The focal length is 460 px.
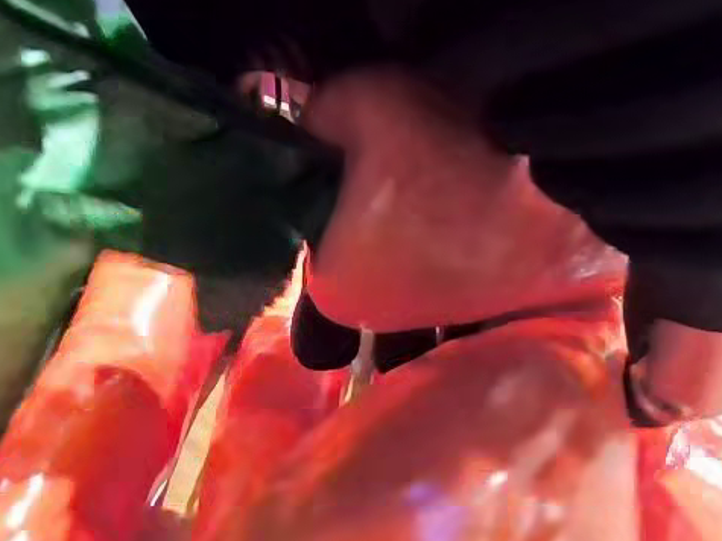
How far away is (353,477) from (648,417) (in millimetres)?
49

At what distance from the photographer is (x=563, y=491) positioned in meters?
0.065

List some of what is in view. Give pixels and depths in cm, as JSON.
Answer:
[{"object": "carrot", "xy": [427, 514], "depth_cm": 6.3}]

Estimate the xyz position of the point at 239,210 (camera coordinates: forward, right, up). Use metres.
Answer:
(0.068, -0.017, 0.008)

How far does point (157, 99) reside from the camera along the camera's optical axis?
0.070 metres

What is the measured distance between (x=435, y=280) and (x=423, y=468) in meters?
0.029

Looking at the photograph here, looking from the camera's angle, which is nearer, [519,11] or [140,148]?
[519,11]

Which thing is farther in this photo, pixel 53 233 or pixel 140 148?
pixel 53 233

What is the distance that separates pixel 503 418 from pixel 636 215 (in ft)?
0.125

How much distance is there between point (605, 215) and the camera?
0.047m

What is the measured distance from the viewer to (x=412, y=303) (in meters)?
0.078

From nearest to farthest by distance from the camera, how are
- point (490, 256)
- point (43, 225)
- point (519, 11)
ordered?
point (519, 11)
point (490, 256)
point (43, 225)

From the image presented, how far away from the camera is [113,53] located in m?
0.064

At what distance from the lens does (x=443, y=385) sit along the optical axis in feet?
0.241

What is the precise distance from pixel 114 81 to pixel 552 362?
76 mm

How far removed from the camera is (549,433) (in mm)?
69

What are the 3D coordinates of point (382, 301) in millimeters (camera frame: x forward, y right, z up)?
(77, 4, -5)

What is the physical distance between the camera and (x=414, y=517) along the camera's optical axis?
6.3 cm
